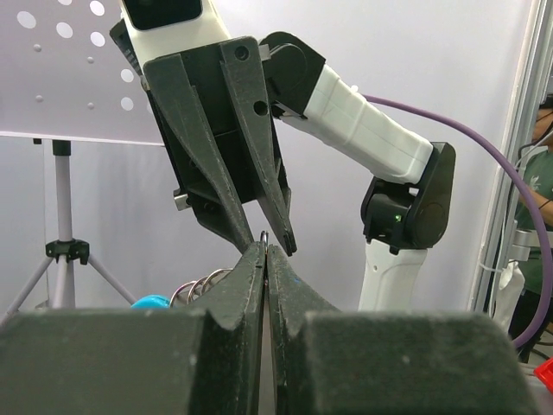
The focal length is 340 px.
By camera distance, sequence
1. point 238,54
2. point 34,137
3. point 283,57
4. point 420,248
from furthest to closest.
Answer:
point 34,137 > point 420,248 > point 283,57 > point 238,54

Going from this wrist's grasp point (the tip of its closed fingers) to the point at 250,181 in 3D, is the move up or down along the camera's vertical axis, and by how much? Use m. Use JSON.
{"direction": "up", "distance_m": 0.037}

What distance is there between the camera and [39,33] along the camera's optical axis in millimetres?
445

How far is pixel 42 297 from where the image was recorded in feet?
2.90

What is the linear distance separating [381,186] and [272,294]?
0.38m

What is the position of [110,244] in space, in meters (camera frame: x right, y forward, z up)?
(-0.388, 0.818, -0.082)

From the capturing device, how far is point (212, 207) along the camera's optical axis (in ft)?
0.70

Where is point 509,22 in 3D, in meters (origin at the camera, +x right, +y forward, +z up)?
(0.452, 0.632, 0.354)

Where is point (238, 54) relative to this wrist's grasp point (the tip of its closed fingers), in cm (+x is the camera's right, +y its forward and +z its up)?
(-1.6, 4.0, 10.5)

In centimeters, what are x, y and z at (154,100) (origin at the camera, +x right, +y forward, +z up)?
(-6.3, 18.4, 6.0)

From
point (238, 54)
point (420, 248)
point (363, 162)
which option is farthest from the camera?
point (420, 248)

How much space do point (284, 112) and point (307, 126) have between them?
0.104ft

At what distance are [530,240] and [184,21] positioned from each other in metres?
0.76

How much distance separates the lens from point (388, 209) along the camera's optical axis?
16.35 inches

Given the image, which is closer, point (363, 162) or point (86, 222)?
point (363, 162)

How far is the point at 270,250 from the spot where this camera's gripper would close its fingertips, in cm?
1.7

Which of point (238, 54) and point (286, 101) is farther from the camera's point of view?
point (286, 101)

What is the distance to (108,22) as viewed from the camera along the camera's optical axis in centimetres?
49.5

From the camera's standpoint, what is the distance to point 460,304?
0.74 m

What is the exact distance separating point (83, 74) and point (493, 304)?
33.69 inches

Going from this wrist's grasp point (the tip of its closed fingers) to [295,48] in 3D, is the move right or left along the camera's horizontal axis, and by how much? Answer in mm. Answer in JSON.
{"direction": "right", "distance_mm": 23}

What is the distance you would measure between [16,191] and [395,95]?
33.81 inches

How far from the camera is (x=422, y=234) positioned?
0.40m

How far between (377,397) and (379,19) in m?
0.77

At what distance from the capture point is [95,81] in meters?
0.49

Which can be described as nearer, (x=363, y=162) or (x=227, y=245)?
(x=363, y=162)

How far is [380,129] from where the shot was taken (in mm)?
364
